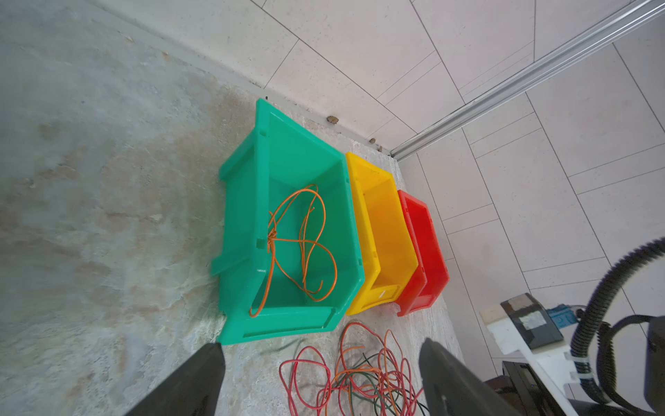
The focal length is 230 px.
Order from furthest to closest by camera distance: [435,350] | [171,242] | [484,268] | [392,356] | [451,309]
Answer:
[451,309], [484,268], [392,356], [171,242], [435,350]

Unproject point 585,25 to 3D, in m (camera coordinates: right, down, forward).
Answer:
(0.466, -0.320, 0.414)

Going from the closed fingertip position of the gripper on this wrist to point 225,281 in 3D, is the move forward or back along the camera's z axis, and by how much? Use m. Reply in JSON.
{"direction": "forward", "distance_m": 0.095}

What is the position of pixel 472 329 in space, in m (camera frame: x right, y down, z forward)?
(0.375, 0.260, 0.581)

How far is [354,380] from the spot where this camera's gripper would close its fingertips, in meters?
0.230

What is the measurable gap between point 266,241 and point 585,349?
0.870 feet

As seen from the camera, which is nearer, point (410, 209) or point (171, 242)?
point (171, 242)

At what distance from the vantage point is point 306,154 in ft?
0.836

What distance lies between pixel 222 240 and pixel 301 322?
0.101 meters

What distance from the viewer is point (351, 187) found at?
0.260 m

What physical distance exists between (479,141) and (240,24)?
558 mm

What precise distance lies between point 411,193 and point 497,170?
0.206 m

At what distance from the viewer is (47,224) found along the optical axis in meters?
0.141

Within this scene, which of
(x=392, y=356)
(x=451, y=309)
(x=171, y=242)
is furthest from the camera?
(x=451, y=309)

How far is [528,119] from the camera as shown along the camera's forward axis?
504mm

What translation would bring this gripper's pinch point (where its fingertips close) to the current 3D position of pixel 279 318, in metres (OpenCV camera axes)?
(-0.036, 0.025, 0.092)

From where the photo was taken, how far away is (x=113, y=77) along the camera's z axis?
194 mm

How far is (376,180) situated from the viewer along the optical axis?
357 mm

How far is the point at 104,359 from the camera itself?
14.0 centimetres

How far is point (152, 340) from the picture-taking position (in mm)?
159

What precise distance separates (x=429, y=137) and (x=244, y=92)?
0.504 meters

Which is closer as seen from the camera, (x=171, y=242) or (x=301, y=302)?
(x=171, y=242)

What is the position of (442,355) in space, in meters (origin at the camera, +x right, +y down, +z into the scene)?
(0.041, 0.044, 0.079)

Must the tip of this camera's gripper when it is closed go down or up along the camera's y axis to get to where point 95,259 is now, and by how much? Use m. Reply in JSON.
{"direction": "up", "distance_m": 0.025}

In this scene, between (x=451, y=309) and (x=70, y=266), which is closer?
(x=70, y=266)

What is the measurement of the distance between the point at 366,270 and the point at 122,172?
0.761ft

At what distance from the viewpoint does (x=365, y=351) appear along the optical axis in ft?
1.018
